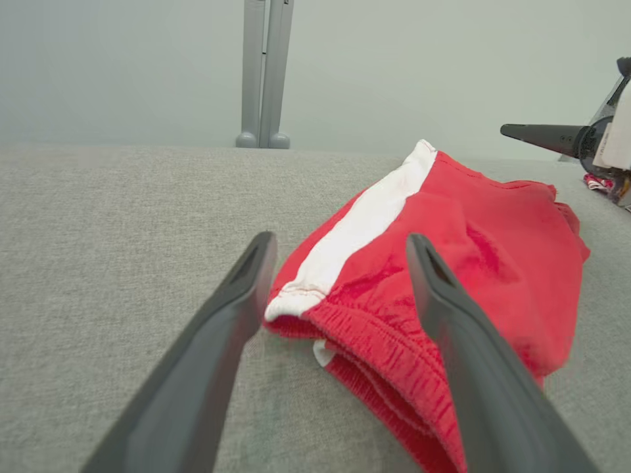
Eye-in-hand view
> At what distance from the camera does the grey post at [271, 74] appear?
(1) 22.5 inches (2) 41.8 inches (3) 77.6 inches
1
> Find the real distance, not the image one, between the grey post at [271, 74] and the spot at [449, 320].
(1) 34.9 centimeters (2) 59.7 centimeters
2
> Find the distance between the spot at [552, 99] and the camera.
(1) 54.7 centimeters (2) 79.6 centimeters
2
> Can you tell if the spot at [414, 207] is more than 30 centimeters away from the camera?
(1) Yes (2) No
2
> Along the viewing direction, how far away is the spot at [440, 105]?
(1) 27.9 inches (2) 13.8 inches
1
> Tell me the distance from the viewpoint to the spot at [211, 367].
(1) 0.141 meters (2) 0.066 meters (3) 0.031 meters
2
